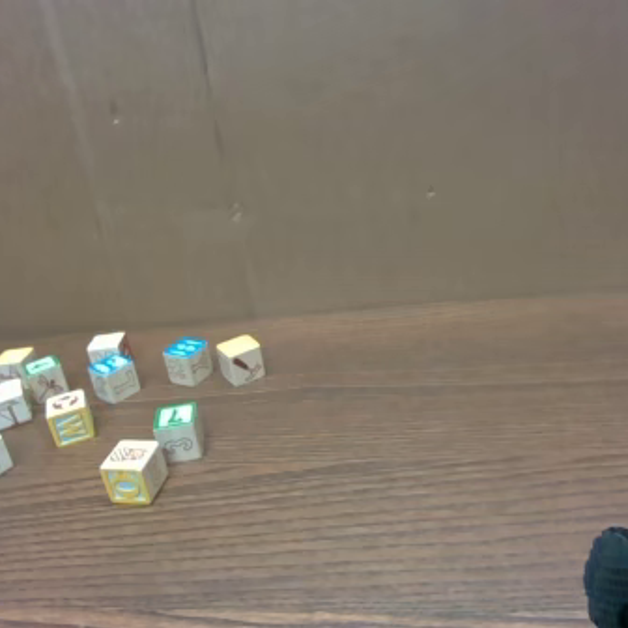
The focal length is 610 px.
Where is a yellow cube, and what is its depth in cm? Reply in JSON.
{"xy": [68, 412], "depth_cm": 47.0}
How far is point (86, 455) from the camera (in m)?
0.463
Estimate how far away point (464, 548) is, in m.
0.328
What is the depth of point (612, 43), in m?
0.503
